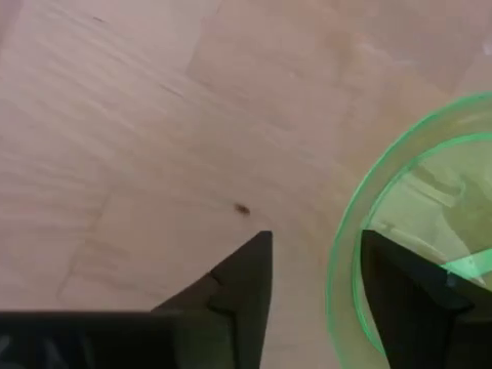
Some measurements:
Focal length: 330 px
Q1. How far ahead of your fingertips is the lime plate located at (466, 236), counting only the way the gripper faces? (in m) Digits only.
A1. 0.05

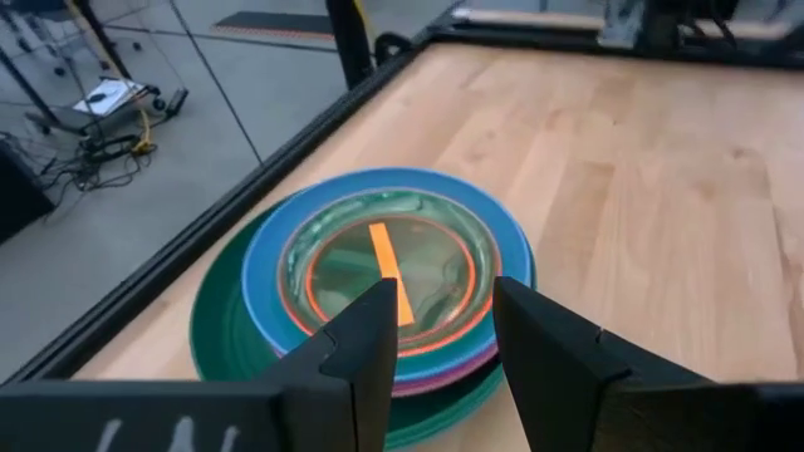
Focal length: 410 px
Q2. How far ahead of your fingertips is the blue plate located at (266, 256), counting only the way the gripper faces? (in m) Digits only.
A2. 0.17

